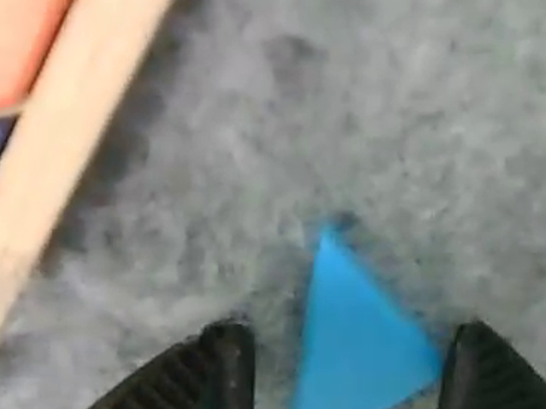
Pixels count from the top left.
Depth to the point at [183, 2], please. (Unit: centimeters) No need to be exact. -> 10 cm
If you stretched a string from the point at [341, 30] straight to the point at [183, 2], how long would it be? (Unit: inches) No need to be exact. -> 1 in
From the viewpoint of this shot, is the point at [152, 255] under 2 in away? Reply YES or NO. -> NO
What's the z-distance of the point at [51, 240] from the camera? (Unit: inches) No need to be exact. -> 4 in
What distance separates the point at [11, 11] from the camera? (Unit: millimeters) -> 87 mm
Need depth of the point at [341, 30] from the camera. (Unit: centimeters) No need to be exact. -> 10 cm
